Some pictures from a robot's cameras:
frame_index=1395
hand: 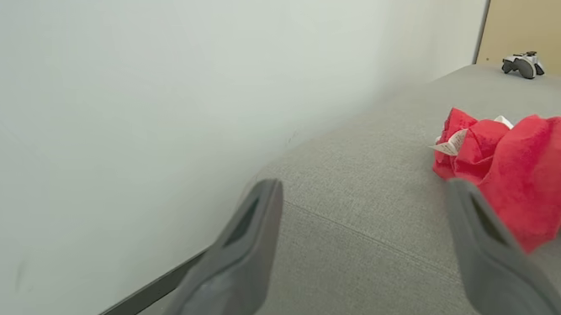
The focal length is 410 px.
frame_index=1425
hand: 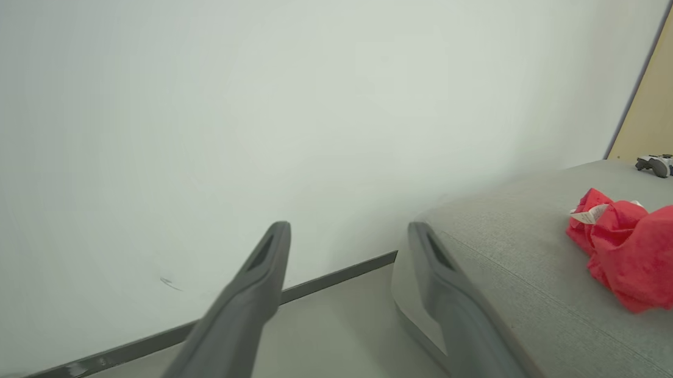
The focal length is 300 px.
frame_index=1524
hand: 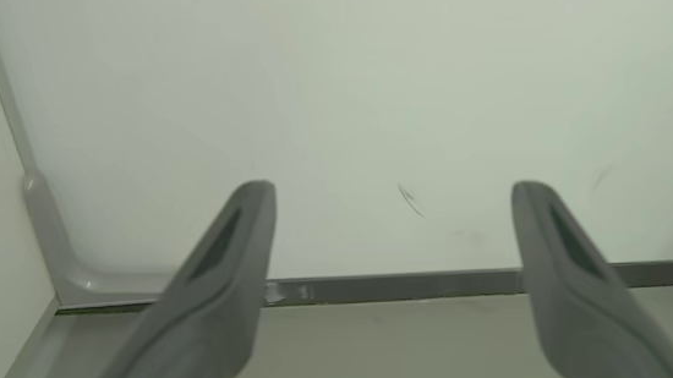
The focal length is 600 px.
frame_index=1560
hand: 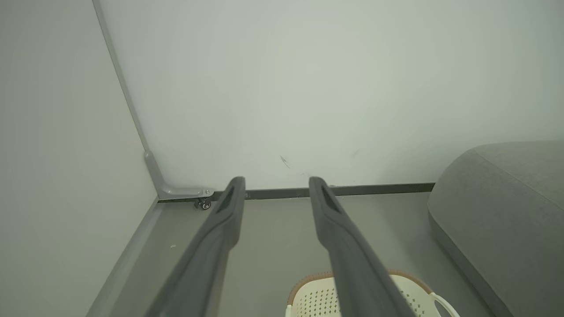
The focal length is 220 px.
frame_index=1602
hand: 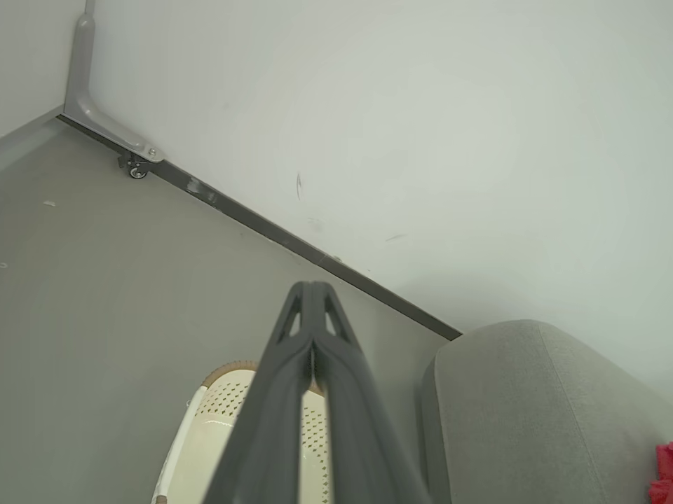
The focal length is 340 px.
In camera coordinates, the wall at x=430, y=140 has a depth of 727 millimeters.
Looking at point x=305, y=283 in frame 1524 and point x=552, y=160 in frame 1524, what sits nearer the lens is point x=552, y=160 in frame 1524.
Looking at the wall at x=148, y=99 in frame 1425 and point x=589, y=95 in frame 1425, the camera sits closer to the wall at x=148, y=99 in frame 1425.
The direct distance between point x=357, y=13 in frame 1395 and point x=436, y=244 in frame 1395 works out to 753 millimeters.
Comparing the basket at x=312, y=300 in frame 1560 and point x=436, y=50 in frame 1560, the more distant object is point x=436, y=50 in frame 1560.
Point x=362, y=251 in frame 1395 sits 463 millimeters from the camera.
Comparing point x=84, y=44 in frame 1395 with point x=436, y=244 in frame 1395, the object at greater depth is point x=84, y=44 in frame 1395.
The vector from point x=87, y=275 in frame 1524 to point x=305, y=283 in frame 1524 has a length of 315 millimeters.
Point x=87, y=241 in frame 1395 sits 712 millimeters from the camera.
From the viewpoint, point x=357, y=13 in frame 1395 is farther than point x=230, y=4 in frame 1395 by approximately 259 millimeters.
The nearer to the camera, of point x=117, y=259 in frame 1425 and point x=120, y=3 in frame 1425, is point x=120, y=3 in frame 1425.
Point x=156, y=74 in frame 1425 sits 525 millimeters from the camera.
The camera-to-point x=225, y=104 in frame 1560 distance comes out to 733 millimeters.
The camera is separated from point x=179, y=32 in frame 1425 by 519 millimeters.
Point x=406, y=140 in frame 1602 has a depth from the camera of 731 millimeters.
